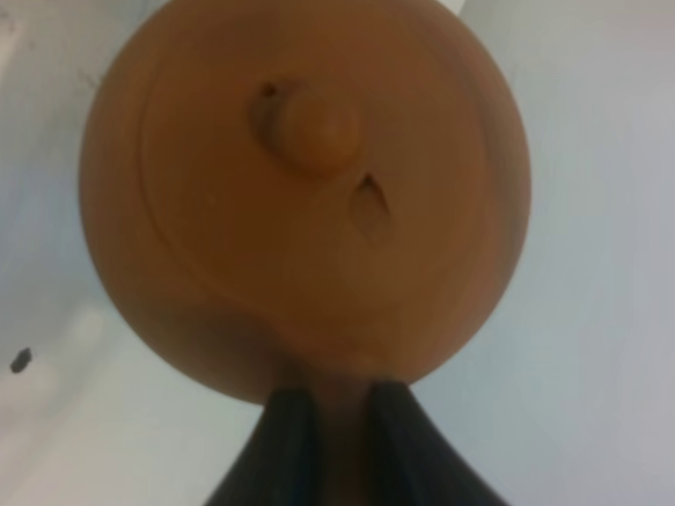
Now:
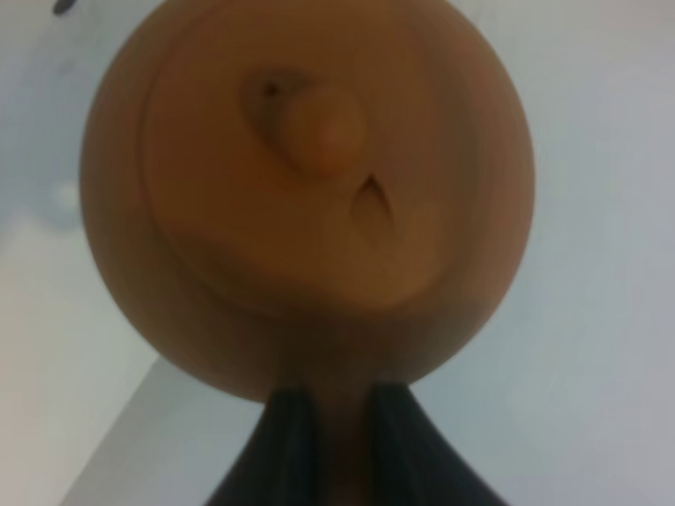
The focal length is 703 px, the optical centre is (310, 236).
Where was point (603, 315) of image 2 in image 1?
out of view
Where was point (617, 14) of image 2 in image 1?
[652, 68]
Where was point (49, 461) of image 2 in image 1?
out of view
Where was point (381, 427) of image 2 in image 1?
on the gripper
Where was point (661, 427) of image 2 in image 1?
out of view
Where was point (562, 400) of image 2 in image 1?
[662, 458]
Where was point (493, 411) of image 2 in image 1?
[592, 477]
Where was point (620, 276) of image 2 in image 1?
out of view
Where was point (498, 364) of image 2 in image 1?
[590, 427]
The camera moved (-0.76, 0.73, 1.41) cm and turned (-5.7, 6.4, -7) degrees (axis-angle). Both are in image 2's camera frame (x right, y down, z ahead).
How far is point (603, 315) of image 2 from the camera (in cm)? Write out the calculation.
In image 1: out of view, so can't triangulate
Depth by eye ≈ 33.8 cm
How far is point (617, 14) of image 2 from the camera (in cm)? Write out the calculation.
In image 1: (652, 68)
Lens distortion: small
With the camera's turn undone = (652, 68) rotated by (5.7, -6.4, 7) degrees = (588, 40)
Shift in x = 588 - 617 = -29 px
Pixels from centre = 588 - 310 = 278 px
Depth = (focal length * move right - pixels from centre * move ahead) / shift = (703 * (-0.76) - 278 * 1.41) / (-29) = (-534.28 - 391.98) / (-29) = -926.26 / (-29) = 31.9 cm
